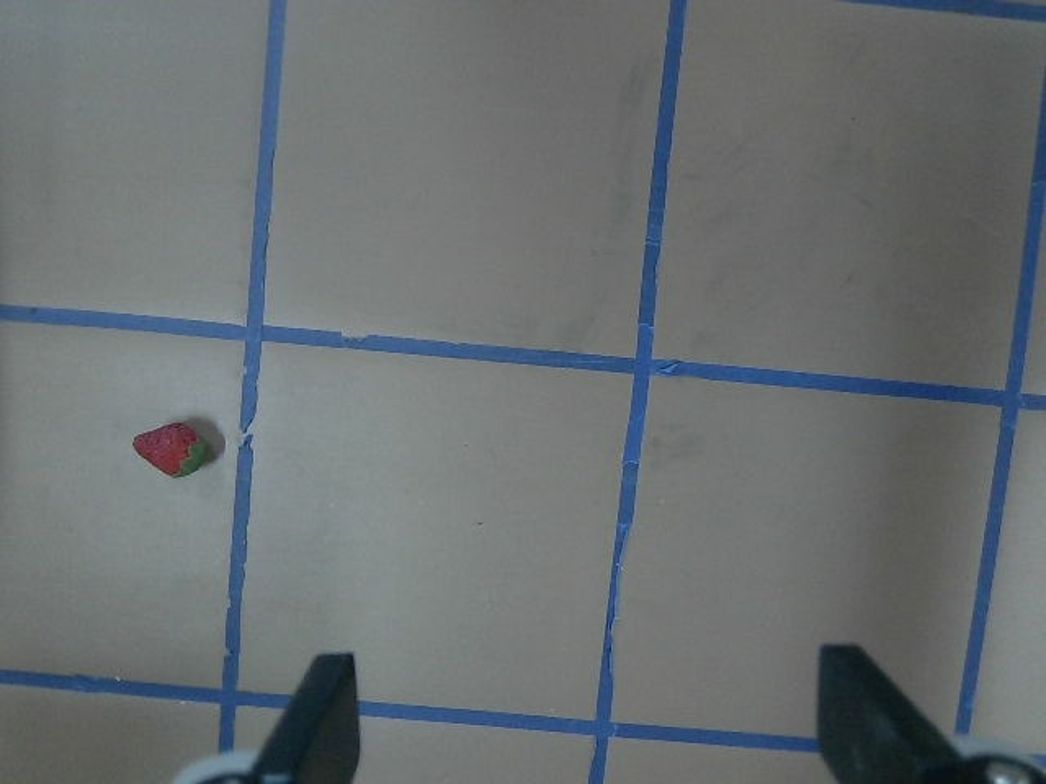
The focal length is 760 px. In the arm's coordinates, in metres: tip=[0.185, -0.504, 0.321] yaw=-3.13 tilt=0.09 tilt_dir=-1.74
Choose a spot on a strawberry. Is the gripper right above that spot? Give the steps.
Strawberry: at (172, 448)
Where the gripper would land: (542, 478)
Offset right in the image ≈ -0.219 m
Offset up in the image ≈ 0.028 m
Image right, in the arm's axes = (cos(yaw), sin(yaw)) = (cos(-3.13), sin(-3.13)) = (-1.000, -0.012)
Image up, in the arm's axes = (-sin(yaw), cos(yaw)) = (0.012, -1.000)
Move = offset right * image right + offset up * image up = -0.219 * (-1.000, -0.012) + 0.028 * (0.012, -1.000) = (0.219, -0.025) m
Goal = tip + move = (0.185, -0.504) + (0.219, -0.025) = (0.404, -0.529) m
Distance to move = sqrt(0.219^2 + (-0.025)^2) = 0.220 m
Lined up (within 0.02 m)? 0.220 >= 0.02, so no
